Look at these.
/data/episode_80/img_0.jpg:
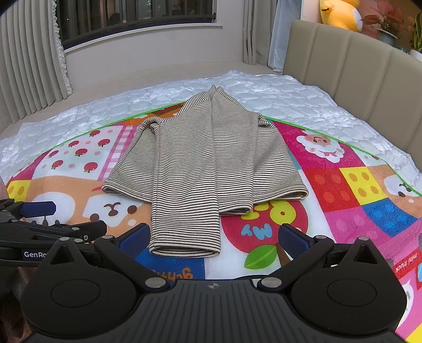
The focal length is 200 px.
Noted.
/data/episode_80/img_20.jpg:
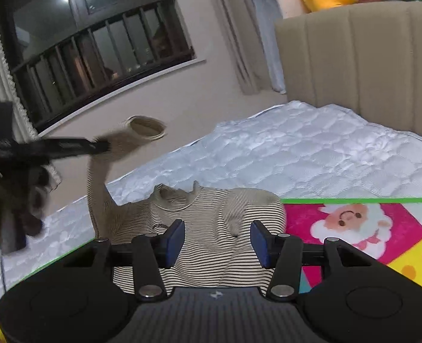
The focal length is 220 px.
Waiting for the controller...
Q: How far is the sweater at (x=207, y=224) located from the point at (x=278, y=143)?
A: The distance from the sweater at (x=207, y=224) to the point at (x=278, y=143) is 31 centimetres.
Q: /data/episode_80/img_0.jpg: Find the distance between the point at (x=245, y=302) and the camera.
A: The point at (x=245, y=302) sits 5 centimetres from the camera.
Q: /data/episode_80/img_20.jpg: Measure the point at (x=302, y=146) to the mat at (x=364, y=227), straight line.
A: The 3D distance between the point at (x=302, y=146) and the mat at (x=364, y=227) comes to 28 centimetres.
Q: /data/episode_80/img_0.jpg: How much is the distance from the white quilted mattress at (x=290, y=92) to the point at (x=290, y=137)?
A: In the real scene, the white quilted mattress at (x=290, y=92) and the point at (x=290, y=137) are separated by 34 centimetres, point to point.
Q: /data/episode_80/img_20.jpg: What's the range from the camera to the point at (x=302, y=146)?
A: The point at (x=302, y=146) has a depth from the camera of 49 centimetres.
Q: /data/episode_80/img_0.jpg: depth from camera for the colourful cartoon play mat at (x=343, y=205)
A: The range from the camera to the colourful cartoon play mat at (x=343, y=205) is 28 centimetres.
